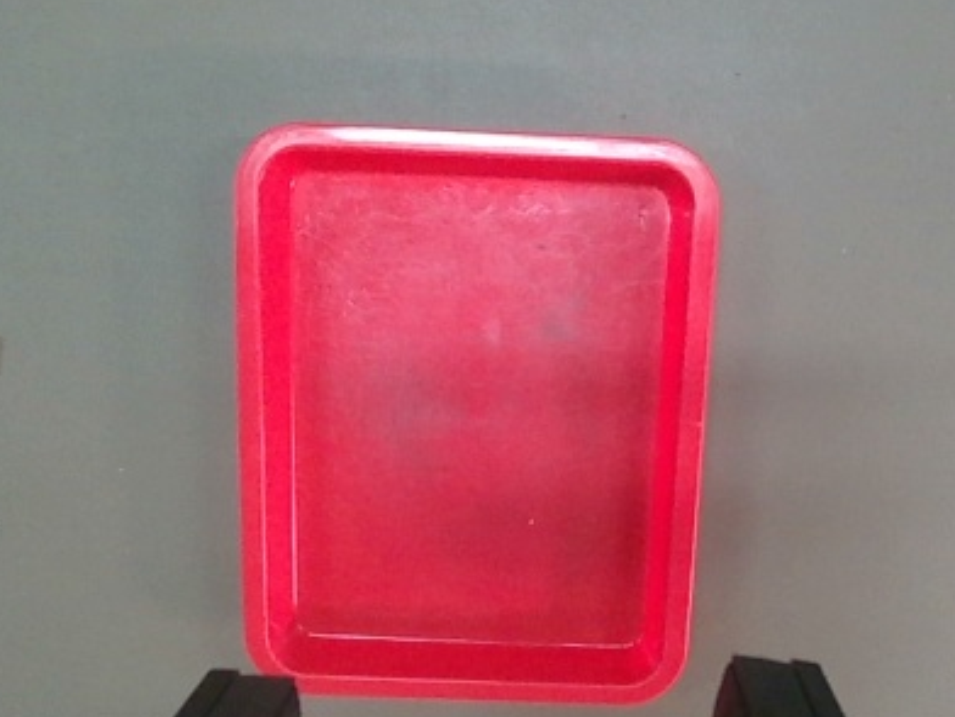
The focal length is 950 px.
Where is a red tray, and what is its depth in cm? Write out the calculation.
Position in the image: (478, 308)
Endpoints: (456, 695), (480, 135)
Size in pixels = √((480 - 456)² + (695 - 135)²) = 561 px
Actual size ≈ 33.0 cm
Distance = focal length · actual size / size in pixels = 950 · 33.0 / 561 = 55.9 cm
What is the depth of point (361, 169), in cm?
53.4
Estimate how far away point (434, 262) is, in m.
0.55
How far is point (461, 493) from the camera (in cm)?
57.2
